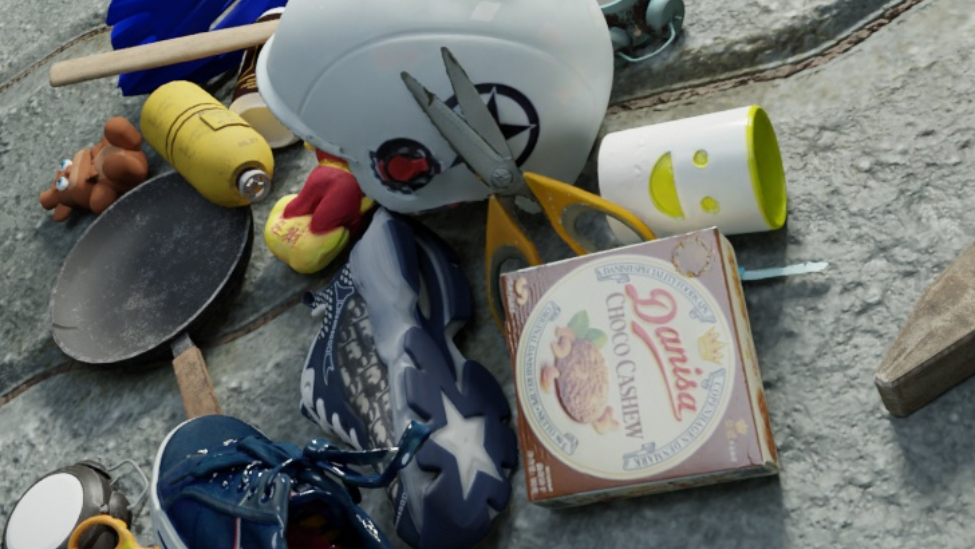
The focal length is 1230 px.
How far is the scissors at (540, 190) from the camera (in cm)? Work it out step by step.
Opposite edges: (446, 49), (577, 255)
Actual span parallel to the image plane ≈ 16.4 cm
Span in pixels = √((577 - 446)² + (255 - 49)²) = 244 px
Depth = focal length × actual span / span in pixels = 1230 × 16.4 / 244 = 82.7 cm
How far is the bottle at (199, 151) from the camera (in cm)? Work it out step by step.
Opposite edges: (154, 91), (266, 197)
Actual span parallel to the image plane ≈ 13.2 cm
Span in pixels = √((266 - 154)² + (197 - 91)²) = 154 px
Depth = focal length × actual span / span in pixels = 1230 × 13.2 / 154 = 105.4 cm
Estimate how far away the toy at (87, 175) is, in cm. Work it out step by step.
Opposite edges: (52, 218), (140, 134)
Actual span parallel to the image plane ≈ 11.8 cm
Span in pixels = √((140 - 52)² + (218 - 134)²) = 122 px
Depth = focal length × actual span / span in pixels = 1230 × 11.8 / 122 = 119.0 cm
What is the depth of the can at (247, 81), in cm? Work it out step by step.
Opposite edges: (264, 12), (281, 149)
Actual span parallel to the image plane ≈ 12.8 cm
Span in pixels = √((281 - 264)² + (149 - 12)²) = 138 px
Depth = focal length × actual span / span in pixels = 1230 × 12.8 / 138 = 114.1 cm
